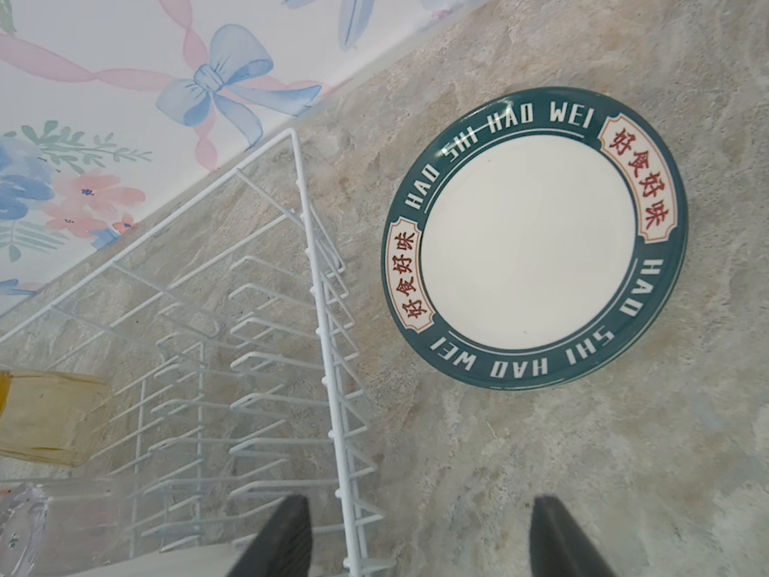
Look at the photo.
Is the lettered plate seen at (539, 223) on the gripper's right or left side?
right
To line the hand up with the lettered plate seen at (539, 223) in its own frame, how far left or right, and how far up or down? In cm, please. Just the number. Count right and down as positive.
(8.7, 3.8)
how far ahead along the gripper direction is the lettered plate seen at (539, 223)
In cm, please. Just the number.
23.4
